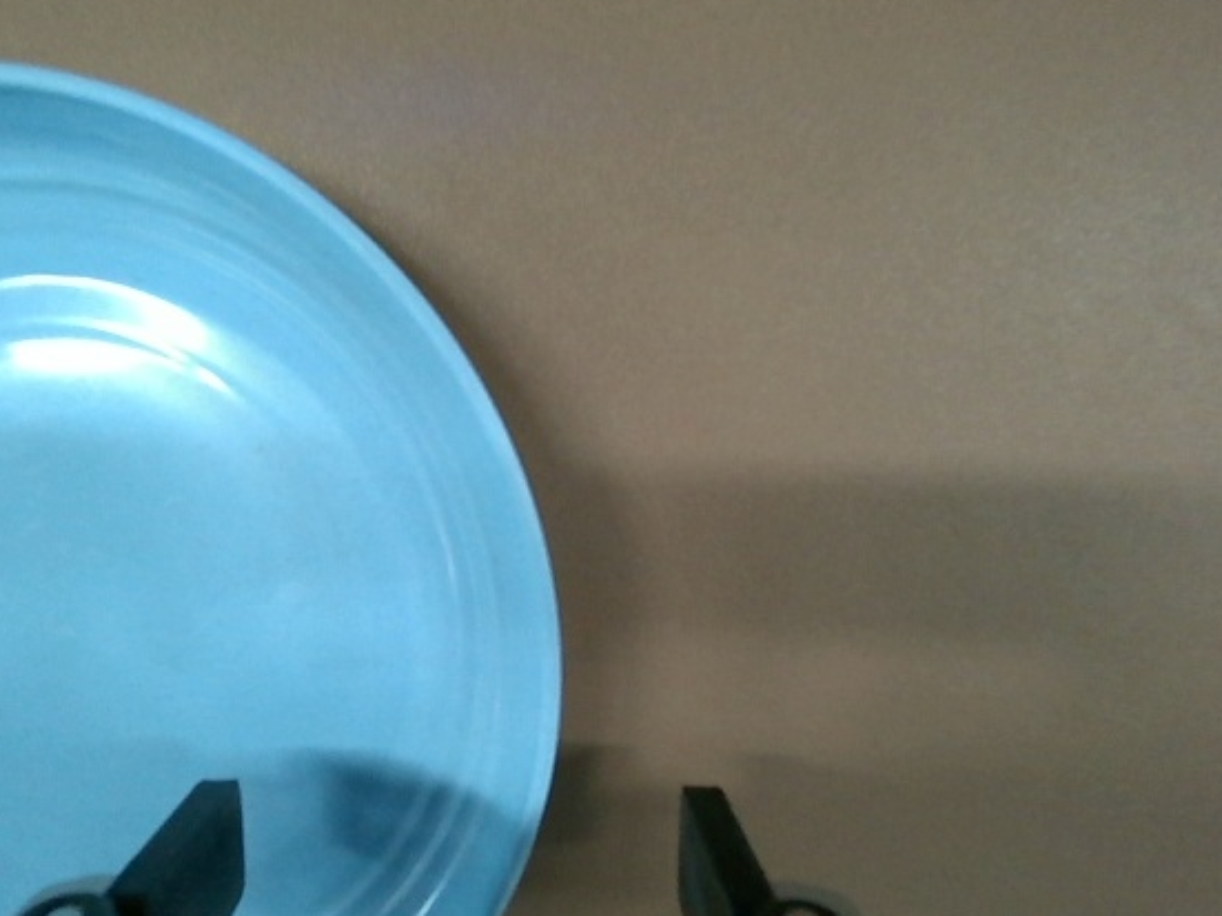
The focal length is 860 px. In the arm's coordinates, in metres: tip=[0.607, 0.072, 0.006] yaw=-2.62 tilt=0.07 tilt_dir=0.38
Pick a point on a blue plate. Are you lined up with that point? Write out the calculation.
Blue plate: at (171, 509)
Spot straight below the gripper: (468, 814)
Gap right in the image ≈ -0.058 m
Gap up in the image ≈ 0.058 m
Image right, in the arm's axes = (cos(yaw), sin(yaw)) = (cos(-2.62), sin(-2.62)) = (-0.867, -0.498)
Image up, in the arm's axes = (-sin(yaw), cos(yaw)) = (0.498, -0.867)
Move = gap right × image right + gap up × image up = -0.058 × (-0.867, -0.498) + 0.058 × (0.498, -0.867) = (0.079, -0.021) m
Target = tip + move = (0.607, 0.072) + (0.079, -0.021) = (0.686, 0.051) m
Length of the move = √(0.079² + (-0.021)²) = 0.082 m
Lined up (within 0.02 m)? 0.082 ≥ 0.02, so no
